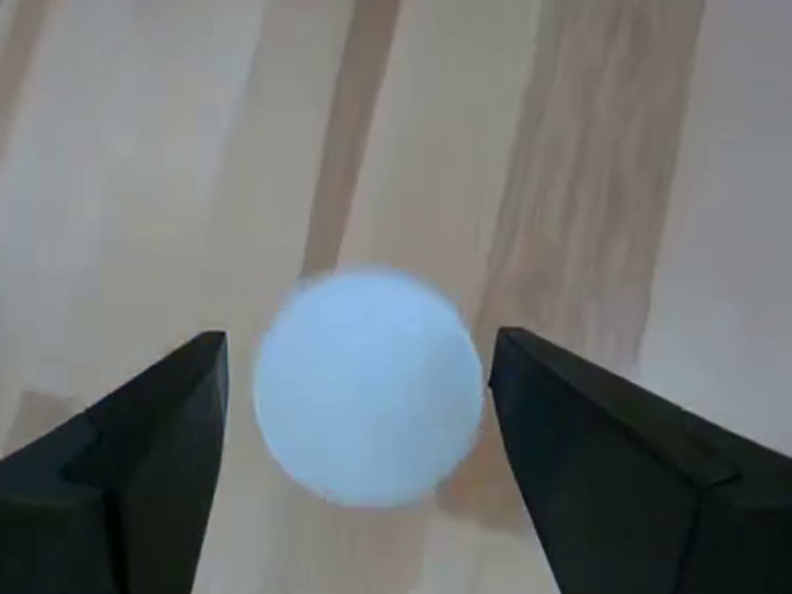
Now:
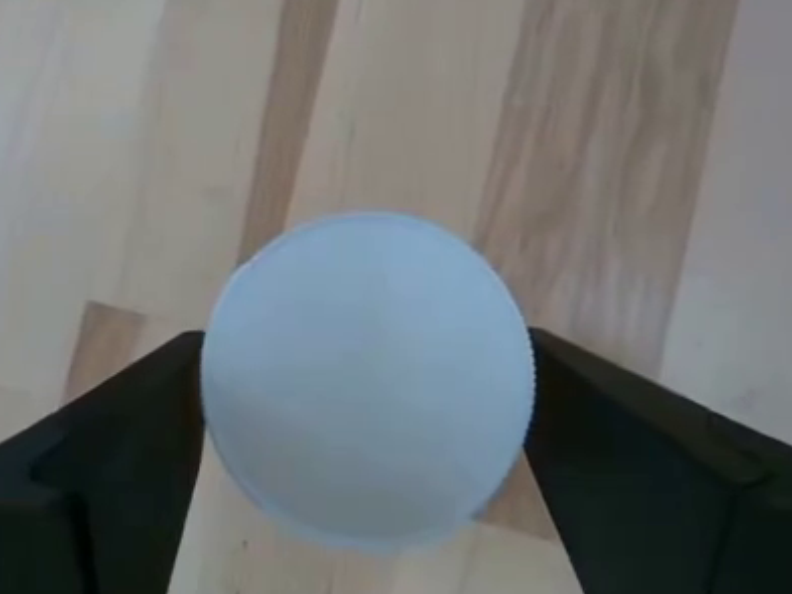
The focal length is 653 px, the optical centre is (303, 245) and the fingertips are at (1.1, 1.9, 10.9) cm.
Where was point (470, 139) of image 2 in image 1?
[476, 222]
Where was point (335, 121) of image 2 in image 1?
[369, 207]
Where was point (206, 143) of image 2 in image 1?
[266, 222]
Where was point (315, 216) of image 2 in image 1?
[343, 275]
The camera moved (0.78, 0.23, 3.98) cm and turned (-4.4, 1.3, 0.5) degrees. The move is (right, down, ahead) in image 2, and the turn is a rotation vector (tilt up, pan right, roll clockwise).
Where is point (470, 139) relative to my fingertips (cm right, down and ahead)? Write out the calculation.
Match in image 1: (476, 222)
Lens distortion: small
Without the rotation = (476, 222) rotated by (4.4, -1.3, -0.5) degrees = (461, 170)
Parallax in y = 170 - 139 = 31 px
Pixels from centre = 170 - 245 = -75 px
Depth = (focal length × move down - pixels from centre × move ahead) / parallax = (653 × 0.23 - (-75) × 3.98) / 31 = (150.19 - (-298.5)) / 31 = 448.69 / 31 = 14.5 cm
Right of the camera = (x - centre x) × depth / focal length = (470 - 303) × 14.5 / 653 = 3.7 cm
Down from the camera = (y - centre y) × depth / focal length = (139 - 245) × 14.5 / 653 = -2.4 cm
From the fingertips = (right, down, depth) - fingertips = (3.7, -2.4, 14.5) - (1.1, 1.9, 10.9) = (2.6, -4.3, 3.6) cm
Would the fingertips close on that exact spot? no
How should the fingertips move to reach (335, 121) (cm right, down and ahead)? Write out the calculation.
Match in image 1: (369, 207)
Lens distortion: small
Without the rotation = (369, 207) rotated by (4.4, -1.3, -0.5) degrees = (354, 156)
Parallax in y = 156 - 121 = 35 px
Pixels from centre = 156 - 245 = -89 px
Depth = (focal length × move down - pixels from centre × move ahead) / parallax = (653 × 0.23 - (-89) × 3.98) / 35 = (150.19 - (-354.22)) / 35 = 504.41 / 35 = 14.4 cm
Right of the camera = (x - centre x) × depth / focal length = (335 - 303) × 14.4 / 653 = 0.7 cm
Down from the camera = (y - centre y) × depth / focal length = (121 - 245) × 14.4 / 653 = -2.7 cm
From the fingertips = (right, down, depth) - fingertips = (0.7, -2.7, 14.4) - (1.1, 1.9, 10.9) = (-0.4, -4.6, 3.5) cm
Would the fingertips close on that exact spot? no
